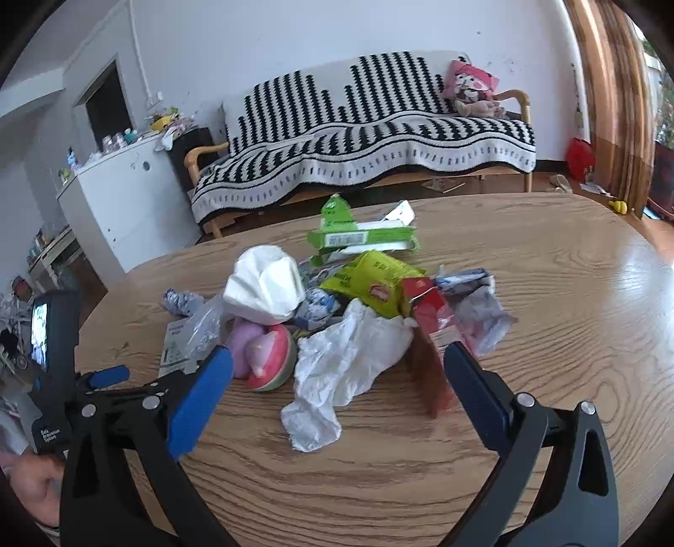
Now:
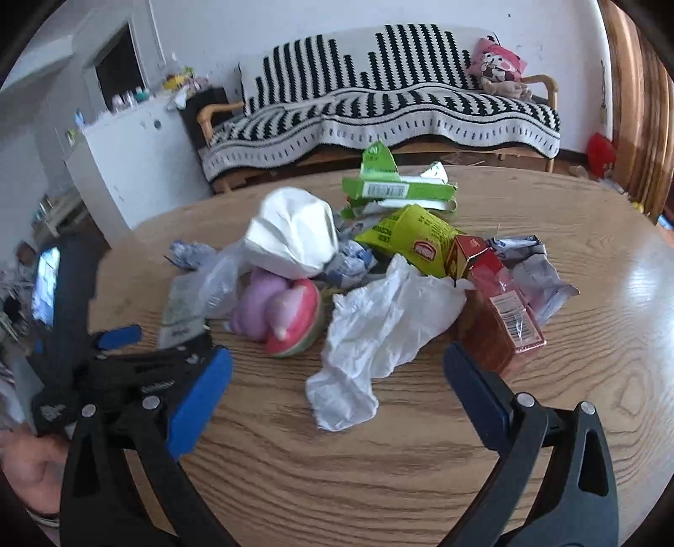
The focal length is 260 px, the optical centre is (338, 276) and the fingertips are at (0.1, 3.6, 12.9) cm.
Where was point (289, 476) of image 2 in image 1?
[270, 490]
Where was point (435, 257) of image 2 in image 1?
[389, 298]
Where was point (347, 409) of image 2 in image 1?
[316, 433]
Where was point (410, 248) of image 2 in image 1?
[367, 292]
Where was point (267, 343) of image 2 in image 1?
[248, 379]
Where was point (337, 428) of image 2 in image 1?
[309, 449]
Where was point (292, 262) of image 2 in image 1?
[263, 312]
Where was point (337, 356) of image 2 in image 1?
[304, 389]
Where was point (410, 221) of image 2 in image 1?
[366, 267]
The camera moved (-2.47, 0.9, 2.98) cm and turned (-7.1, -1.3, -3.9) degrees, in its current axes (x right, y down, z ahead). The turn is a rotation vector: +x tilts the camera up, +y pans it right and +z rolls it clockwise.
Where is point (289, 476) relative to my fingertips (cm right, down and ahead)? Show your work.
In image 1: (270, 490)
Lens distortion: too large to triangulate
Depth ~ 12.3 cm
Right of the camera ~ -3.0 cm
Down from the camera ~ 12.5 cm
Offset = (right, down, depth) - fingertips = (-3.0, 12.5, 12.3) - (0.1, 3.6, 12.9) = (-3.1, 8.9, -0.6) cm
Between the fingers? no
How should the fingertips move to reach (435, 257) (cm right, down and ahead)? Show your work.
In image 1: (389, 298)
Lens distortion: too large to triangulate
Depth ~ 17.8 cm
Right of the camera ~ 7.0 cm
Down from the camera ~ -1.4 cm
Offset = (right, down, depth) - fingertips = (7.0, -1.4, 17.8) - (0.1, 3.6, 12.9) = (6.9, -5.0, 4.9) cm
Between the fingers? no
